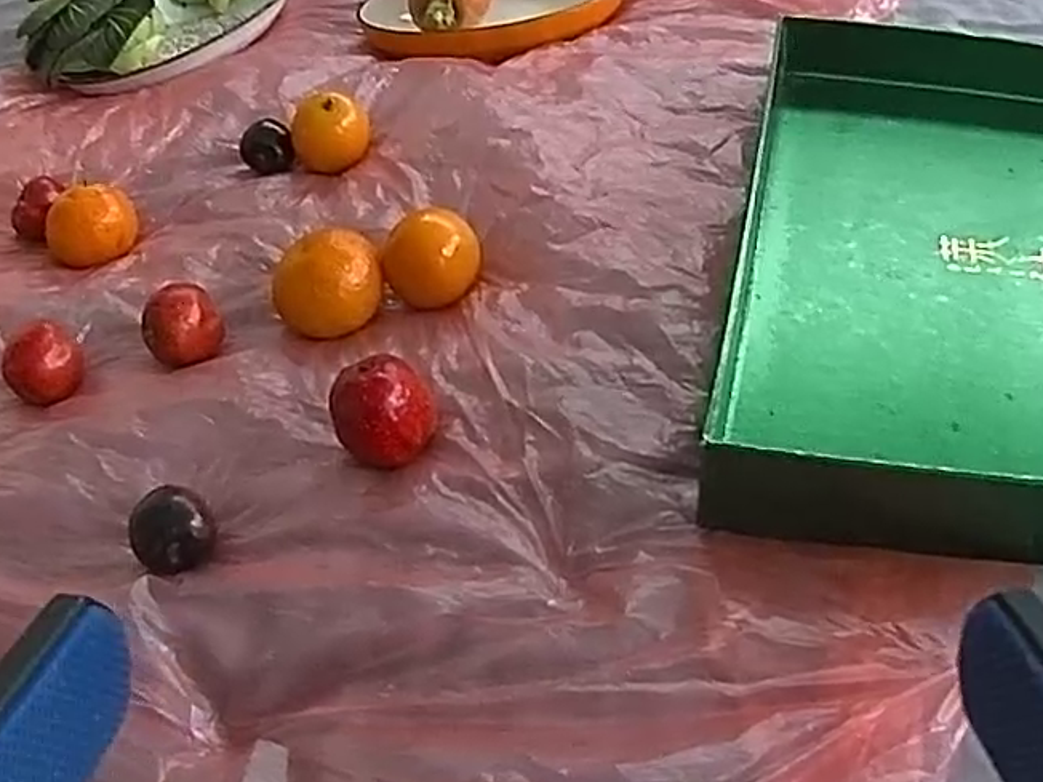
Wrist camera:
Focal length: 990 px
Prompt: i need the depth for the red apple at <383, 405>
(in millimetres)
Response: About 303 mm

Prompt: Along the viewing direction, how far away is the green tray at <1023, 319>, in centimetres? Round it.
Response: About 33 cm

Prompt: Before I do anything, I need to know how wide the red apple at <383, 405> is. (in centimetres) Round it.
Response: About 3 cm

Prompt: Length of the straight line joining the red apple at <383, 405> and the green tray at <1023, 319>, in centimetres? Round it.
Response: About 23 cm

